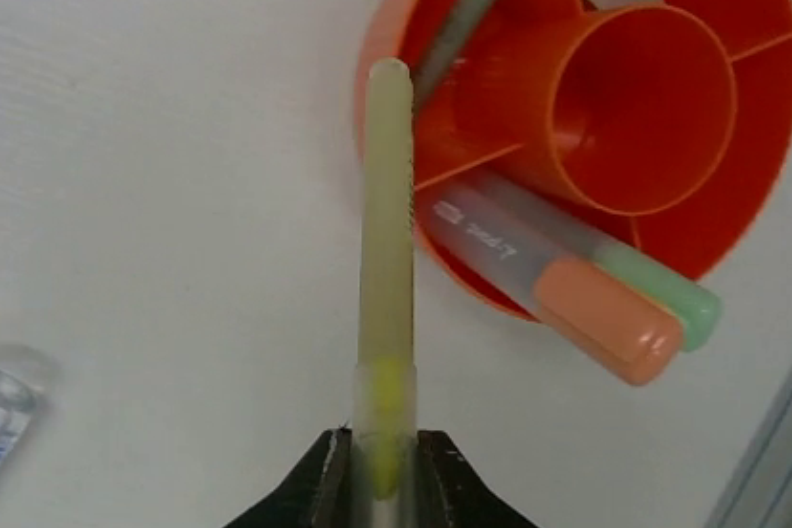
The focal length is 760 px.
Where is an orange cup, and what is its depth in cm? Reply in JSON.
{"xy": [615, 100], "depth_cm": 27.6}
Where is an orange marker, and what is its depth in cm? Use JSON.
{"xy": [628, 333], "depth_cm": 21.9}
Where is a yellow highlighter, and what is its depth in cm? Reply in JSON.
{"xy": [385, 435], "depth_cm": 13.2}
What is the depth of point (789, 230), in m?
0.384
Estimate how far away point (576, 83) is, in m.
0.291
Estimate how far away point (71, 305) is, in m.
0.319
